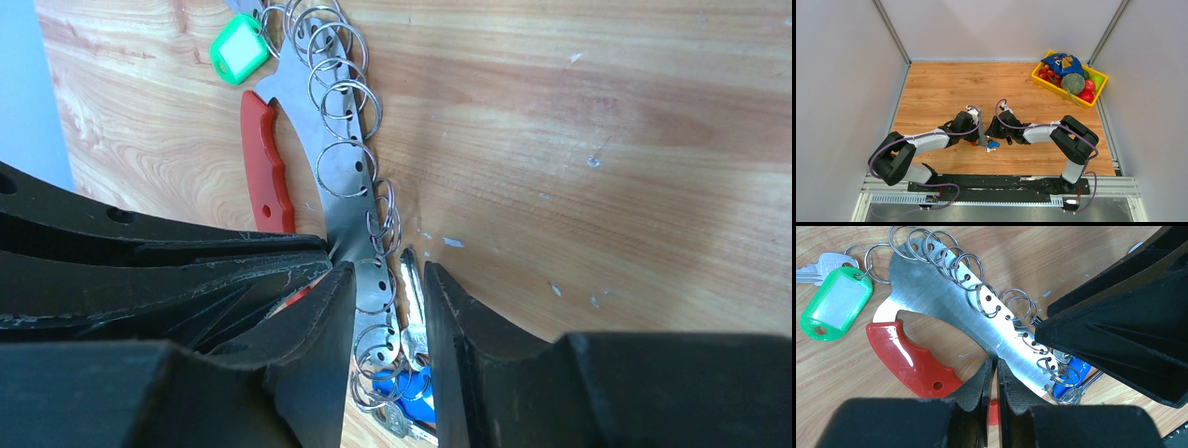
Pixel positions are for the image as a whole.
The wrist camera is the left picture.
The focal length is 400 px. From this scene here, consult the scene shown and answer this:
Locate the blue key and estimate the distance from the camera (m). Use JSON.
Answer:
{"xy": [411, 386], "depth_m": 0.171}

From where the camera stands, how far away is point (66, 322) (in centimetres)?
10.5

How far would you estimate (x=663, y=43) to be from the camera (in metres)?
0.09

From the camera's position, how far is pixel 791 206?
8.4cm

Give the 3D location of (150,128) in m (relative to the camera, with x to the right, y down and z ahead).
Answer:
(-0.180, -0.069, 0.295)

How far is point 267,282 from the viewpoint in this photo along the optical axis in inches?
6.37

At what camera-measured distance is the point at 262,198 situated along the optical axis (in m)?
0.21

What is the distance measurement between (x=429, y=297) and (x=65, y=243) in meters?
0.11

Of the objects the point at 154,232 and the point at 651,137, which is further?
the point at 154,232

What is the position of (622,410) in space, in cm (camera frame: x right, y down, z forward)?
(1.8, 1.4, 3.0)

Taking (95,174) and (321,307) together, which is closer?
(321,307)

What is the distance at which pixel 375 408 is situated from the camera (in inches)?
7.51

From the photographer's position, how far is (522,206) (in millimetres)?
123

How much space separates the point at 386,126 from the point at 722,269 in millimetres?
109

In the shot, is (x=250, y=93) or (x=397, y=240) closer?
(x=397, y=240)

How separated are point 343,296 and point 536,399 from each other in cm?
7.8

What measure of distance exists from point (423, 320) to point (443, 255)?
0.03m

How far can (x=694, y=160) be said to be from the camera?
93mm
